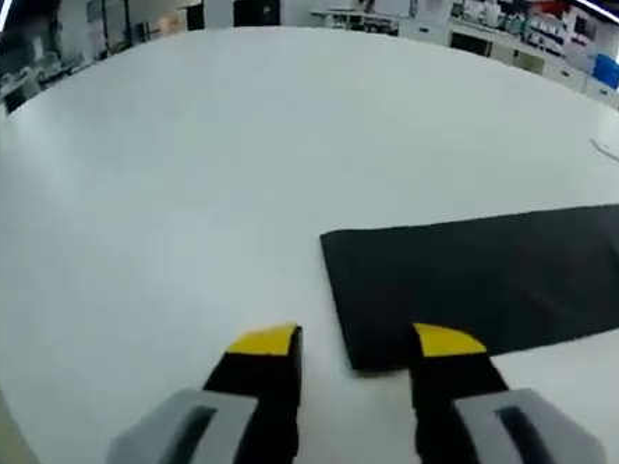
the white table seen at (176, 184) range from camera (centimetres)	24.9
depth to point (431, 14) (centimetres)	159.4
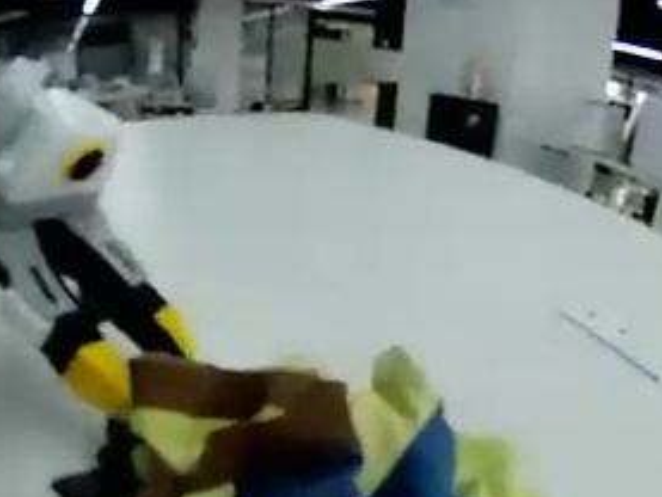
point (624, 60) range from camera (centimetres)	542.6
depth to point (505, 158) (centimetres)	277.5
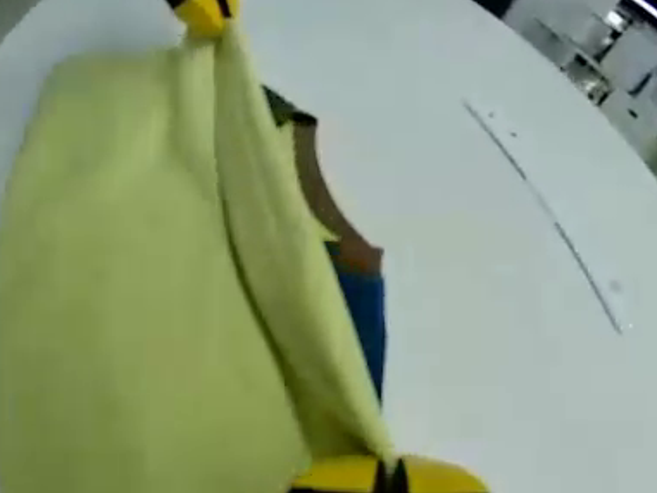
the sheet seen at (285, 276) range from camera (centimetres)	14.8
depth to point (135, 24) (centimetres)	29.8
